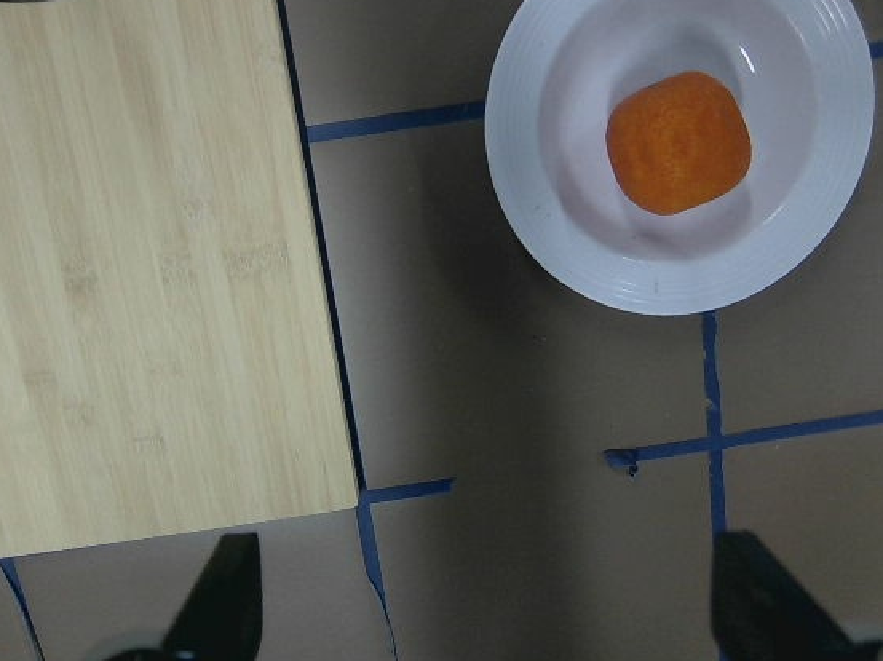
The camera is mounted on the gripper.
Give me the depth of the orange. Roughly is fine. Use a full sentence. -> Seen from the camera, the orange lies at a depth of 39 cm.
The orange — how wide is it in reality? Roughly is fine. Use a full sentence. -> From the image, the width of the orange is estimated at 7 cm.
